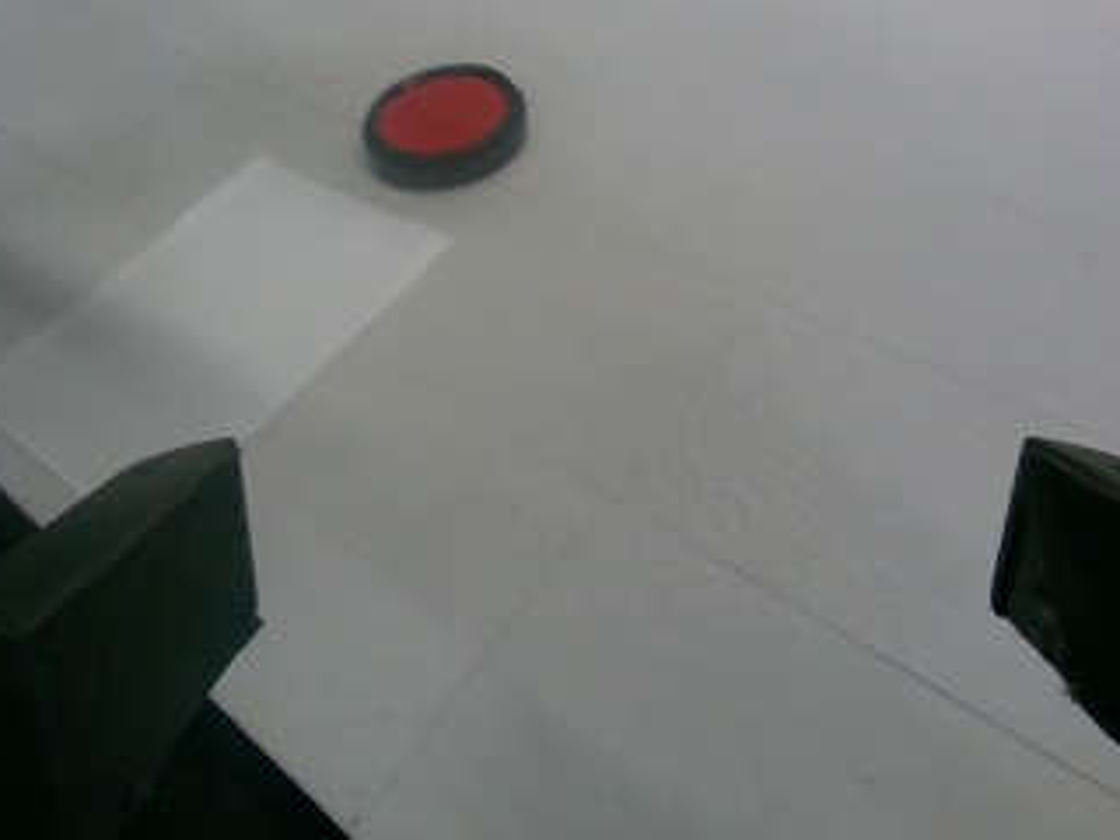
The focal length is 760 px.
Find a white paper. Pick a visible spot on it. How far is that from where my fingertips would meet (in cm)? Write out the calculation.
Where the fingertips would meet: at (611, 463), depth ≈ 11.2 cm
White paper: at (204, 334), depth ≈ 27.4 cm
Ahead = object depth − fingertip depth = 27.4 − 11.2 = 16.2 cm
Right of the fingertips ≈ -13.4 cm
Down from the fingertips ≈ -3.7 cm
Distance = √(ahead² + right² + down²) = √(16.2² + (-13.4)² + (-3.7)²) = 21.3 cm
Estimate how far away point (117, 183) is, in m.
0.333
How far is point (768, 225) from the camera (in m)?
0.277
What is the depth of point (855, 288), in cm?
25.5
